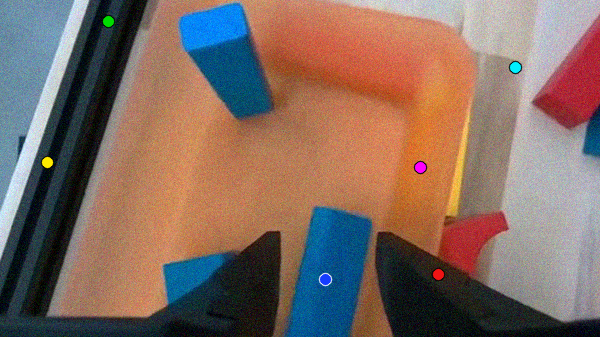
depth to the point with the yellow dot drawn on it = 19 cm.
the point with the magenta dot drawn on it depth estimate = 17 cm.
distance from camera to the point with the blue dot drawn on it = 12 cm.
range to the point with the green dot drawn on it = 20 cm.
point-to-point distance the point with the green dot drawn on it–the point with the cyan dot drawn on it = 23 cm.
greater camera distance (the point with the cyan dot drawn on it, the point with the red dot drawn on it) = The point with the cyan dot drawn on it.
